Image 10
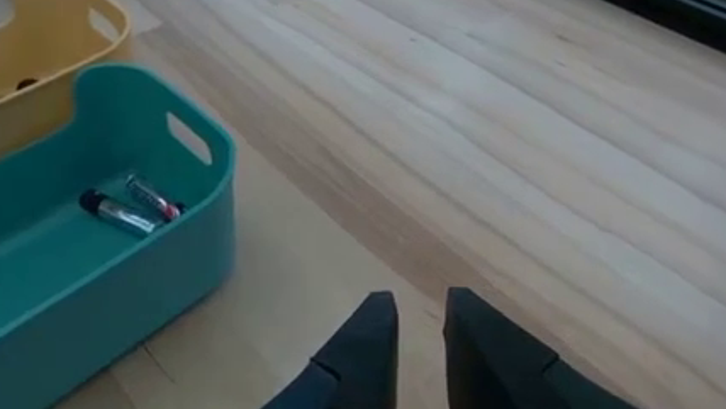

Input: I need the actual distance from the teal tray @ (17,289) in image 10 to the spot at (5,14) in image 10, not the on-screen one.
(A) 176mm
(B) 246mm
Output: B
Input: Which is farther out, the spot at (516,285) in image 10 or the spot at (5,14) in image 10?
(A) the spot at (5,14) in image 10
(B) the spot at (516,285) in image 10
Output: A
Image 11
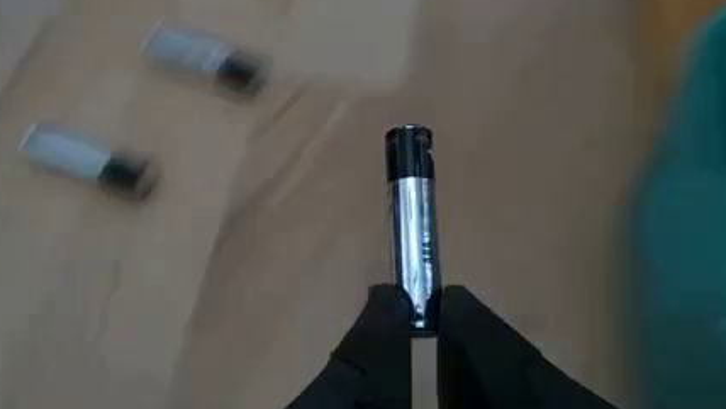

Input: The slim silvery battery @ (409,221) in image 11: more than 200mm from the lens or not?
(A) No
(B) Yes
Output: A
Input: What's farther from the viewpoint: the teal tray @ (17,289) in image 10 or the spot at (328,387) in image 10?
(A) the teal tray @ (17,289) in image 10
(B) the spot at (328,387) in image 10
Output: A
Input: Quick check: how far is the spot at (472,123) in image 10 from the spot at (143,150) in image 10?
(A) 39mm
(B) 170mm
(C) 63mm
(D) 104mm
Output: B
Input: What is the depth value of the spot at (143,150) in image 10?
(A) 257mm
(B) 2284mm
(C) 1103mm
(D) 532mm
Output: A
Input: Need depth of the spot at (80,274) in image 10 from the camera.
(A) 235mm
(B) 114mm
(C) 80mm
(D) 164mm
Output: A
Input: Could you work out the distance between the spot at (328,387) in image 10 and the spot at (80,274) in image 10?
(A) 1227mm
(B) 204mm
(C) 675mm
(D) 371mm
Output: B
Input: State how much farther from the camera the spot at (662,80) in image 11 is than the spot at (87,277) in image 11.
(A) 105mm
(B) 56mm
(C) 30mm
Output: C
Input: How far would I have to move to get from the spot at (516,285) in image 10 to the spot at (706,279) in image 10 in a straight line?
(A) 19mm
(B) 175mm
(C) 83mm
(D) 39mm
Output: C
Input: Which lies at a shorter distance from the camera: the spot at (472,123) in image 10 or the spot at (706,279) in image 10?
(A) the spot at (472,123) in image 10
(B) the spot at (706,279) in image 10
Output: B
